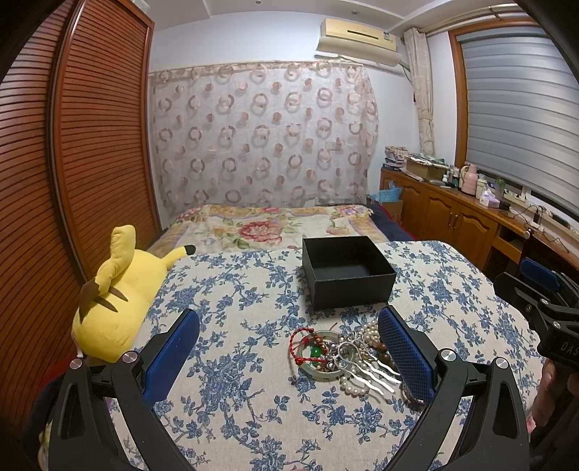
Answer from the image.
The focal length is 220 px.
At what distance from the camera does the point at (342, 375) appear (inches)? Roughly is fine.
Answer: 9 in
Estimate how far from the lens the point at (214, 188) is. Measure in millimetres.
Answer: 2086 mm
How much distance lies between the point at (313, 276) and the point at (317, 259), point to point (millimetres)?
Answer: 110 mm
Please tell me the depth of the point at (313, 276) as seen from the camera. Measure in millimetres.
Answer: 308 mm
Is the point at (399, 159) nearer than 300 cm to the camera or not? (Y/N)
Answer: Y
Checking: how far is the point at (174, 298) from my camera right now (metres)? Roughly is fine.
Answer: 0.34 m
